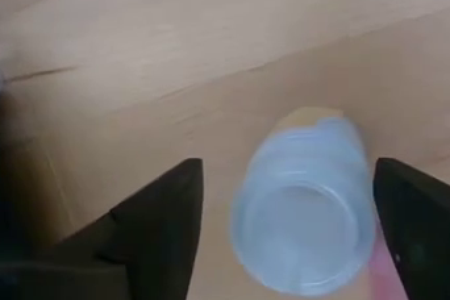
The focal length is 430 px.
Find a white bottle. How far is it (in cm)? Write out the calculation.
Location: (303, 211)
Edges: (234, 201), (373, 201)
Size in pixels = 373 - 234 = 139 px
Physical size ≈ 3.1 cm
Depth = focal length * physical size / size in pixels = 430 * 3.1 / 139 = 9.6 cm
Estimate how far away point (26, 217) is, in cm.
18.2
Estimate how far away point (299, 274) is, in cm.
9.3
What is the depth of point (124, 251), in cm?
6.1
